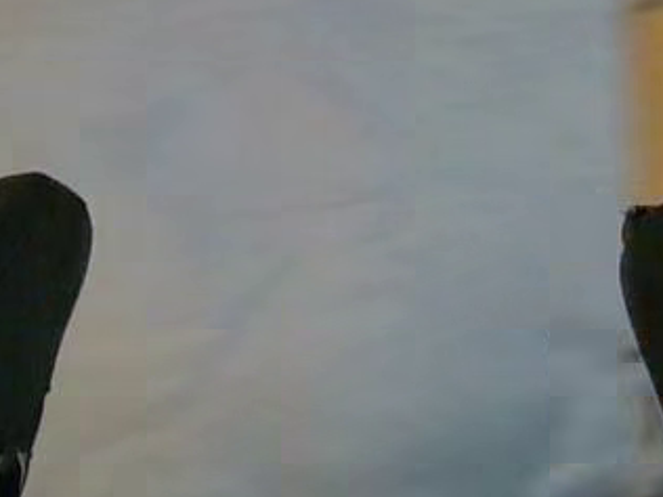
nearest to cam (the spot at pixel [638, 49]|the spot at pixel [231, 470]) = the spot at pixel [231, 470]
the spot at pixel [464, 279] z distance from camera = 36.0 centimeters
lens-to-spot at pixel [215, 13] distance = 48.6 centimeters
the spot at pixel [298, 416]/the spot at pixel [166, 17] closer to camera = the spot at pixel [298, 416]
